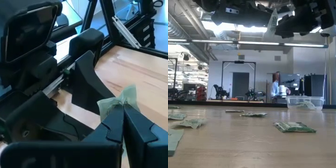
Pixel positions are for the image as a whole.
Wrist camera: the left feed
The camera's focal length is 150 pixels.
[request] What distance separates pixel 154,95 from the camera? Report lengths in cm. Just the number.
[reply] 37.2
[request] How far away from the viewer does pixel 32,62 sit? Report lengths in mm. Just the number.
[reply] 143
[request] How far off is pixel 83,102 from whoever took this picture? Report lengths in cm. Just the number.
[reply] 17.1
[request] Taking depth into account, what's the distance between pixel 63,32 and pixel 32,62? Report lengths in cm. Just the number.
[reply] 71.7
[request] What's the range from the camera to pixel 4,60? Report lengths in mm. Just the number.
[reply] 127
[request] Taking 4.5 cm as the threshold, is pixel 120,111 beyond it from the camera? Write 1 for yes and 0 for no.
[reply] 1
